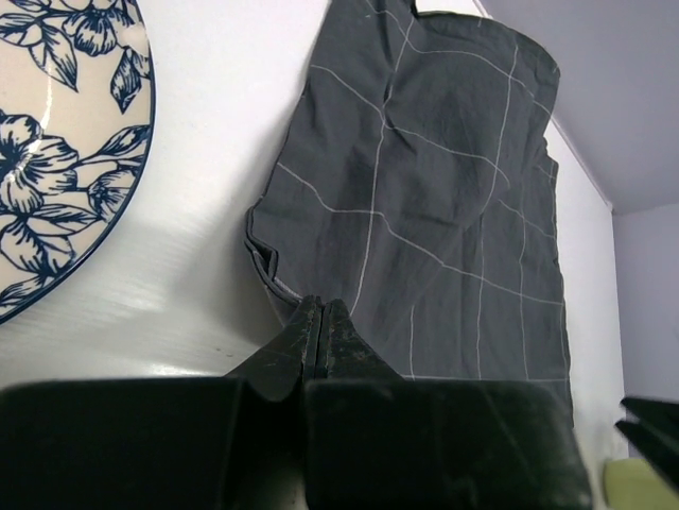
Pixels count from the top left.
| pixel column 511, row 148 camera distance | 15 inches |
| the plate at column 53, row 159 camera distance | 6 inches |
| the placemat at column 424, row 202 camera distance | 12 inches |
| pixel column 85, row 221 camera distance | 6 inches |
